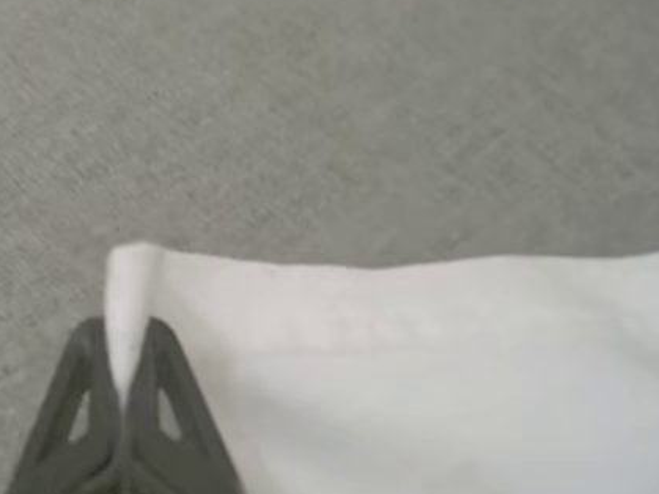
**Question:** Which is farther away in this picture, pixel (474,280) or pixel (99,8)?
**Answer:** pixel (99,8)

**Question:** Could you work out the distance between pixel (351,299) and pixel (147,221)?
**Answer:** 3.9 centimetres

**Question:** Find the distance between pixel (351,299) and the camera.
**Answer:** 12.7 centimetres

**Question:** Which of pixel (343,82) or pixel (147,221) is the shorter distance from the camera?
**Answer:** pixel (147,221)

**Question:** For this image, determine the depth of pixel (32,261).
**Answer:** 12.7 centimetres

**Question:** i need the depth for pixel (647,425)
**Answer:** 12.1 centimetres

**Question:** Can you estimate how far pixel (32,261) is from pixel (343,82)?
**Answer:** 7.6 centimetres

